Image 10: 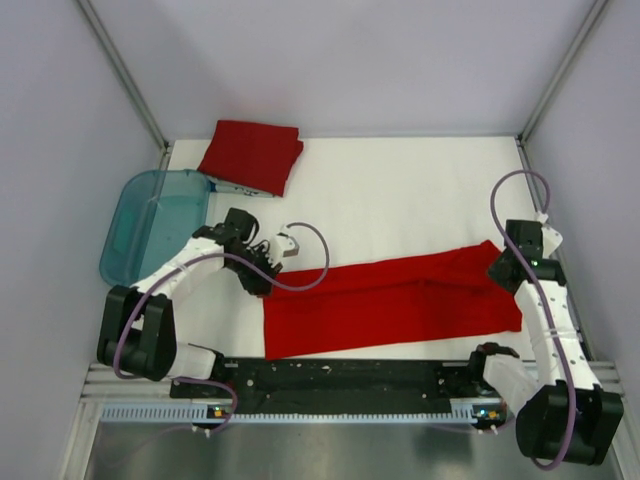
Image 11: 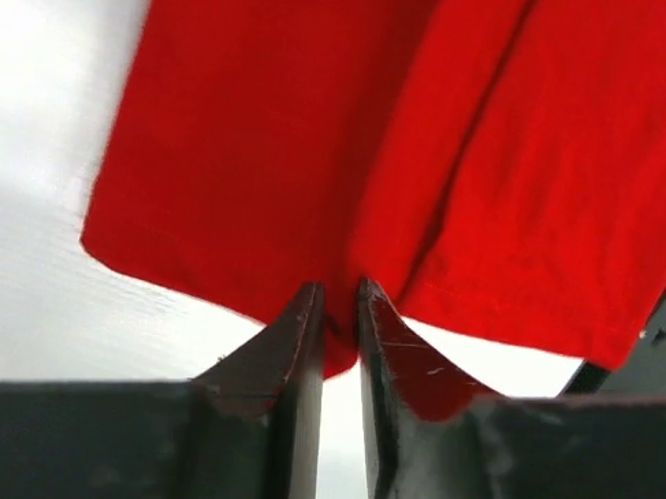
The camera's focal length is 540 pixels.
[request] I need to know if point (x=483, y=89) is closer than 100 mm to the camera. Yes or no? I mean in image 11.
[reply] no
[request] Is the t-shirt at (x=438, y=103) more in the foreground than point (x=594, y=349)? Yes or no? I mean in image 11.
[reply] yes
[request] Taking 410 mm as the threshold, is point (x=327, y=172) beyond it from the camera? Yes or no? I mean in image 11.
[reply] no
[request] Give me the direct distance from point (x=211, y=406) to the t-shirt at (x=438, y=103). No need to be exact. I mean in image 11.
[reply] approximately 154 mm
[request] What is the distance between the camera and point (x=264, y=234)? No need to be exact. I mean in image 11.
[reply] approximately 182 mm
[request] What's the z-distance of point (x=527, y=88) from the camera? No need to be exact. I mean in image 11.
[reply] approximately 182 mm
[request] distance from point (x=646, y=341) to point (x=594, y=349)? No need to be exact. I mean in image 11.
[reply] approximately 31 mm
